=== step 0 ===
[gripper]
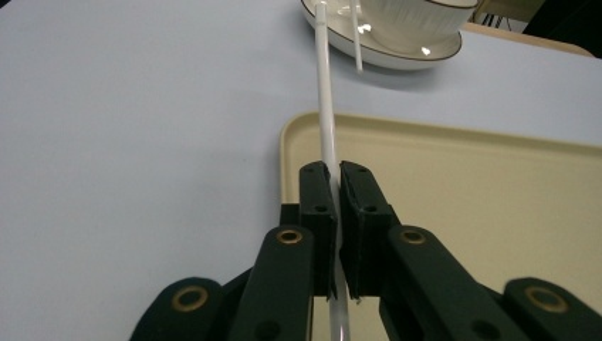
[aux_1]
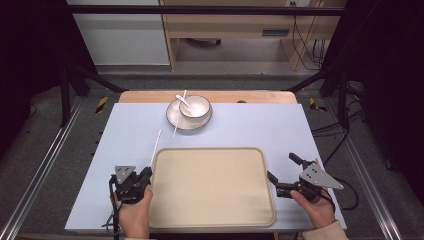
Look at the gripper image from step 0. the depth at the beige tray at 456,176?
23.2 centimeters
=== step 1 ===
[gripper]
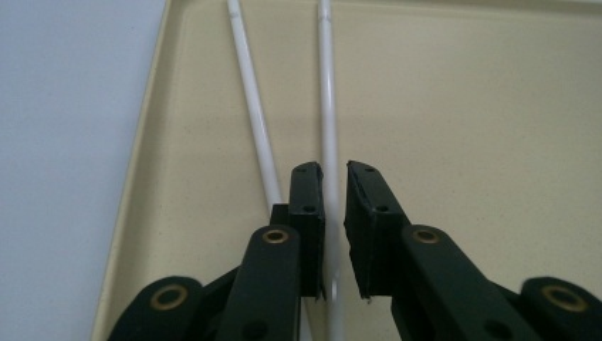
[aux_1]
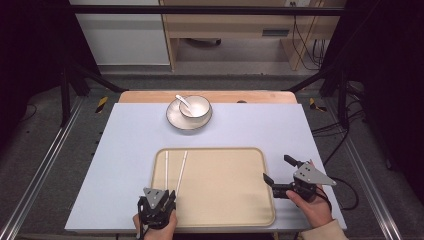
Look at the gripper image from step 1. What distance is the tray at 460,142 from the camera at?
16.1 centimeters
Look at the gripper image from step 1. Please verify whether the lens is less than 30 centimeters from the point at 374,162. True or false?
true
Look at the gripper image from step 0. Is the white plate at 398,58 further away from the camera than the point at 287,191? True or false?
true
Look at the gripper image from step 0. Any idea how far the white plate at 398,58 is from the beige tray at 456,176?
11.8 centimeters
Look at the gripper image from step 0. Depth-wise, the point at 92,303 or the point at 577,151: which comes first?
the point at 92,303
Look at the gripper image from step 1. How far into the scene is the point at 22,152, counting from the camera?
12.7 centimeters
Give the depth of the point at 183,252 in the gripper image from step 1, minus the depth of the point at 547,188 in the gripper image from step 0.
-13.6 centimeters
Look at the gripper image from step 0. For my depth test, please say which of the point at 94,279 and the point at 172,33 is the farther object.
the point at 172,33
